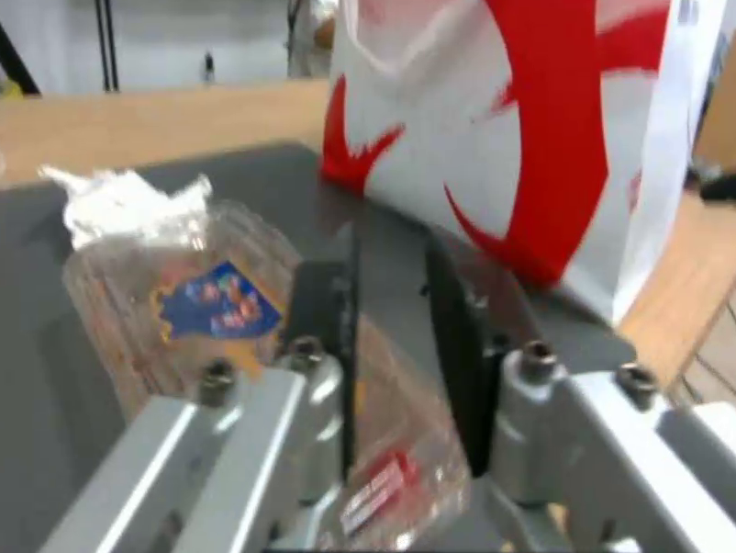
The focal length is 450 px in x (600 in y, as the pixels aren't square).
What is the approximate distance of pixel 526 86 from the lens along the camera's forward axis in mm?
266

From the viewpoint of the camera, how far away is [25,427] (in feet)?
0.625

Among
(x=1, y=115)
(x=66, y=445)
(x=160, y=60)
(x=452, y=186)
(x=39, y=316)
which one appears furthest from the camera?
(x=160, y=60)

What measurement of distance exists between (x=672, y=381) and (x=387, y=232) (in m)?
0.209

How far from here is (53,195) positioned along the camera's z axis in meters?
0.351

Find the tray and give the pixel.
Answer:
(193,315)

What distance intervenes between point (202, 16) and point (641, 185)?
9.748 feet

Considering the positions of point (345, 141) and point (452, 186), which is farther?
point (345, 141)

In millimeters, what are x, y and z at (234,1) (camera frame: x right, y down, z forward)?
(-868, -1343, 2822)

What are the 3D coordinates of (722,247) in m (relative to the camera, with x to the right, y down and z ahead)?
(0.362, -0.022, 0.458)

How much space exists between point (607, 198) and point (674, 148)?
0.253 ft

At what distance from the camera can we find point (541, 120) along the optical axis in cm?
27.0

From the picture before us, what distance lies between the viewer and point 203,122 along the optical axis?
55.2 centimetres

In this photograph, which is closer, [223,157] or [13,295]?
[13,295]

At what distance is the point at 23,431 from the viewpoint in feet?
0.619

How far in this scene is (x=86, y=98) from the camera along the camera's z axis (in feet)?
1.854

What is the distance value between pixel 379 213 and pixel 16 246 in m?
0.271

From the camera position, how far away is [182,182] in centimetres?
39.5
